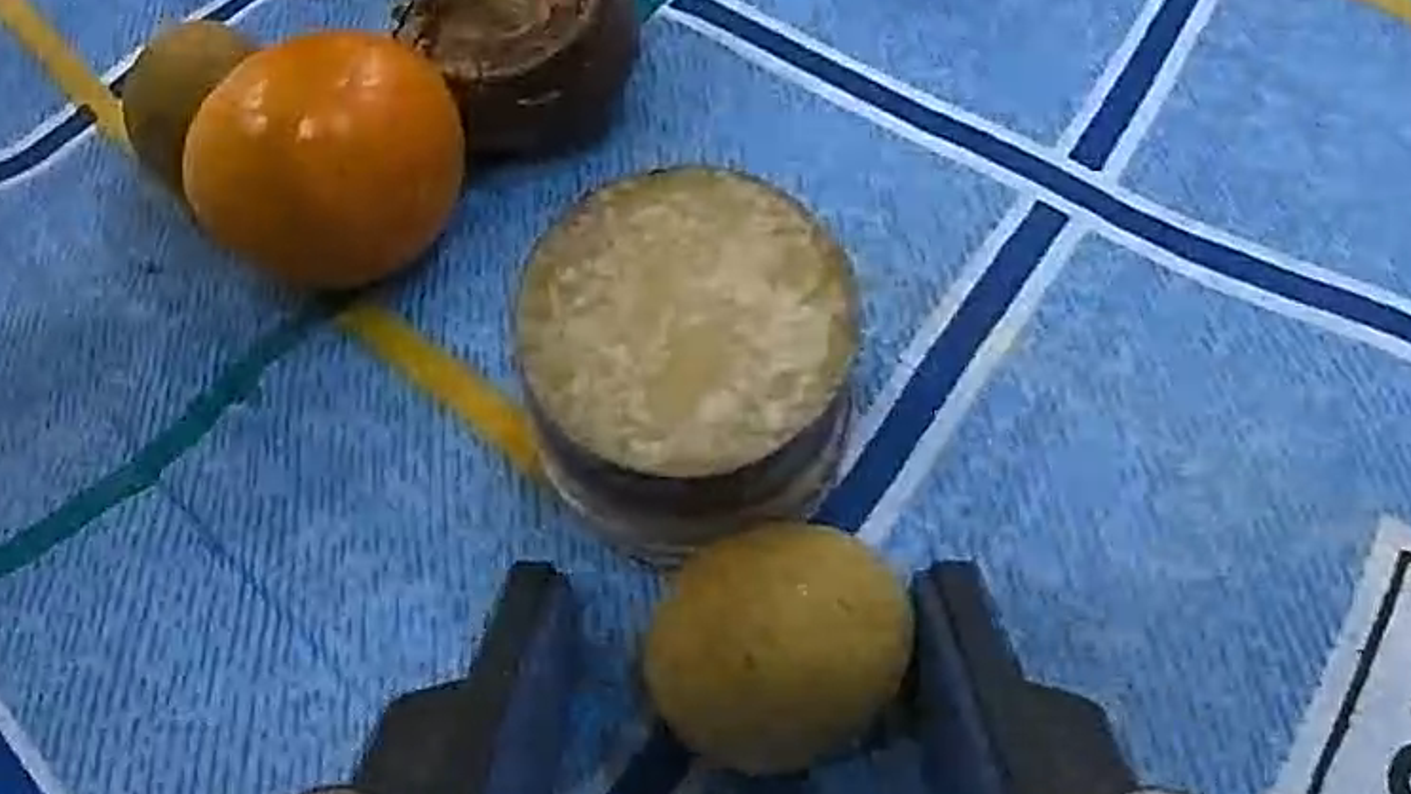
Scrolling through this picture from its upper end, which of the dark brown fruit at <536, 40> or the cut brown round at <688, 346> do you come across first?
the dark brown fruit
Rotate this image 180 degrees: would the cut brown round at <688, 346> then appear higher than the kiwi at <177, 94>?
yes
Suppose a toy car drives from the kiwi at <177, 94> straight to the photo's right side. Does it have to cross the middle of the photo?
yes
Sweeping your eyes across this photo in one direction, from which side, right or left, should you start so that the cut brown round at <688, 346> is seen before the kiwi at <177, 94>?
right
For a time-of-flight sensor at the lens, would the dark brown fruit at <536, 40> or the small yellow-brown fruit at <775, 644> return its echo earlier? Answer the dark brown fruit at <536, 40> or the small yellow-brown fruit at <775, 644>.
the small yellow-brown fruit
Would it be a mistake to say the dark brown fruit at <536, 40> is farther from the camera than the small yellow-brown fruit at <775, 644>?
no
